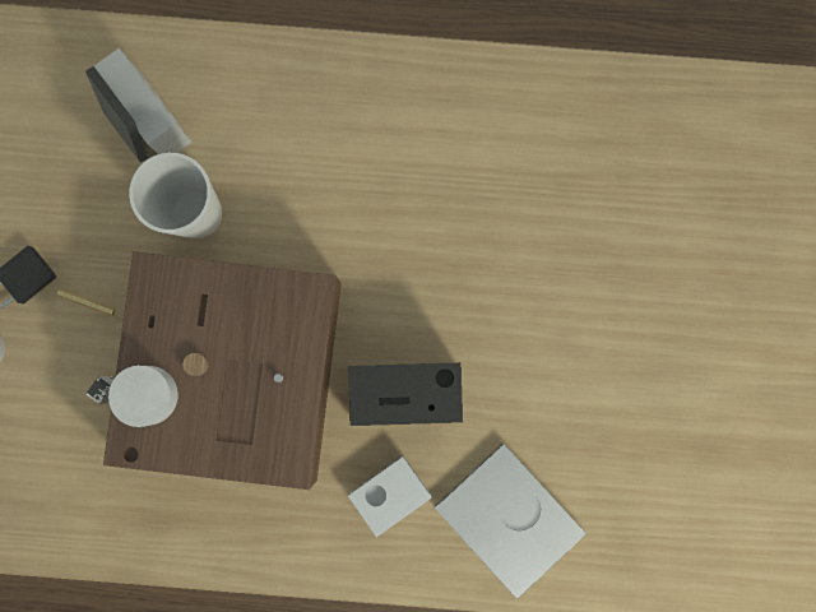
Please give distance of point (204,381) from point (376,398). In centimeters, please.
Roughly 15.2 centimetres
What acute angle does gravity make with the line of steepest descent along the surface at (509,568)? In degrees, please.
Roughly 90 deg
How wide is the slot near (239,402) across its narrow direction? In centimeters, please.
Roughly 3.2 centimetres
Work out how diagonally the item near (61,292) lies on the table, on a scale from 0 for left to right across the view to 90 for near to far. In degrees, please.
Roughly 20 deg
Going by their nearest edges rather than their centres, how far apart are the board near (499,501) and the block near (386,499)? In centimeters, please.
Roughly 1.0 centimetres
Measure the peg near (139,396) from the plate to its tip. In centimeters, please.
Roughly 2.9 centimetres
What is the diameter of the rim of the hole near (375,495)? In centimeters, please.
Roughly 2.0 centimetres
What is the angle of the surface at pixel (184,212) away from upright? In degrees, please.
Roughly 90 deg
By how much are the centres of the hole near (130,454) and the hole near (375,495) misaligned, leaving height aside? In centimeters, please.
Roughly 21.6 centimetres
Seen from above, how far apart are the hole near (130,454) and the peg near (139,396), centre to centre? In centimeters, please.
Roughly 5.3 centimetres
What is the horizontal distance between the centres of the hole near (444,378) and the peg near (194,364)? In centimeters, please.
Roughly 21.8 centimetres
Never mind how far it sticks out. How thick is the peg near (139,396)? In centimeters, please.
Roughly 5.2 centimetres
